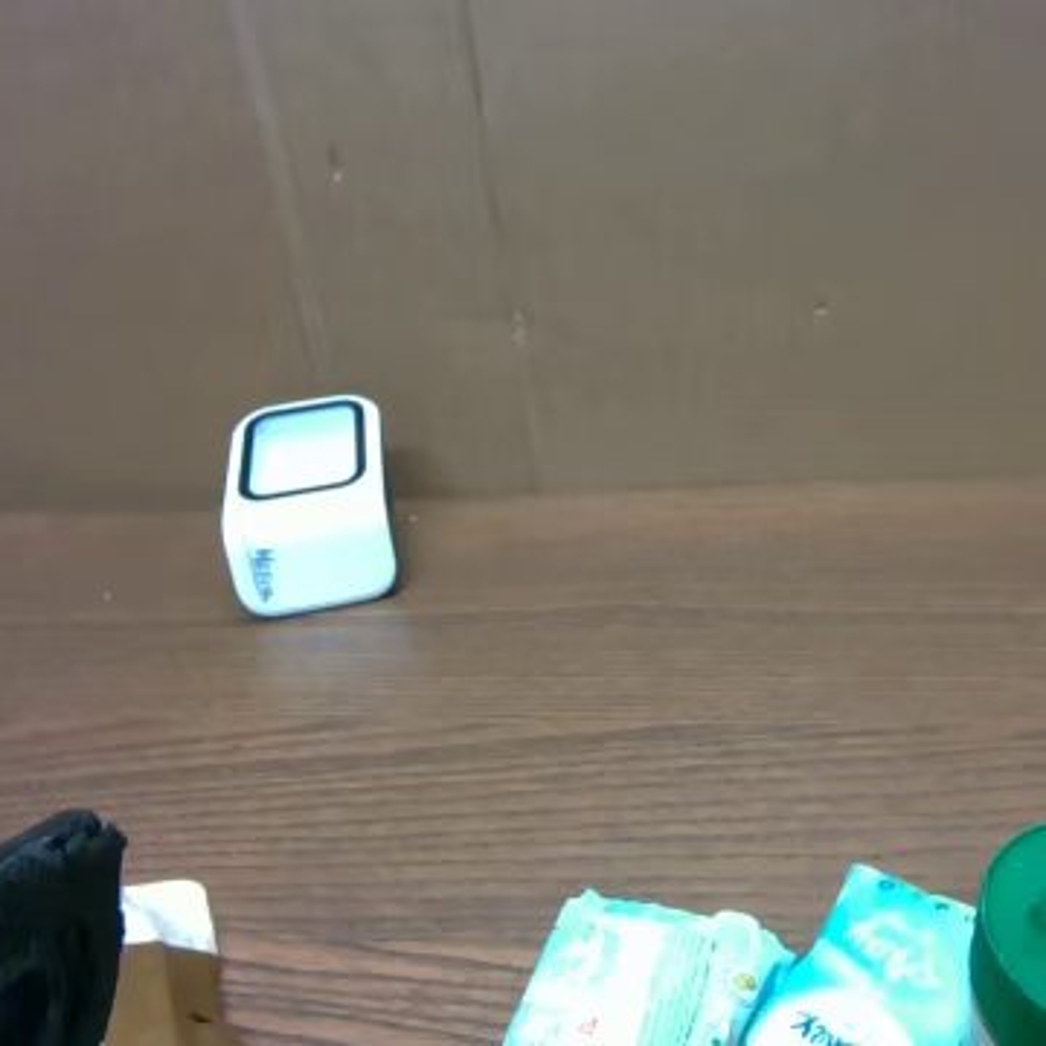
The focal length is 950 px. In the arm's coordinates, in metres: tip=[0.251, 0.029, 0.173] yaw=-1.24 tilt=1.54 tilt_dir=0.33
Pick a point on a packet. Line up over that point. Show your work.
Packet: at (649, 977)
Going straight down, the gripper lands: below the picture
Error right in the picture ≈ -0.008 m
Error up in the picture ≈ 0.113 m
Picture right, in the arm's axes = (cos(yaw), sin(yaw)) = (cos(-1.24), sin(-1.24)) = (0.325, -0.946)
Picture up, in the arm's axes = (-sin(yaw), cos(yaw)) = (0.946, 0.325)
Move = error right × picture right + error up × picture up = -0.008 × (0.325, -0.946) + 0.113 × (0.946, 0.325) = (0.104, 0.044) m
New position = tip + move = (0.251, 0.029) + (0.104, 0.044) = (0.355, 0.073) m
Length of the move = √(0.104² + 0.044²) = 0.113 m
Lined up already (within 0.02 m)? 0.113 ≥ 0.02, so no
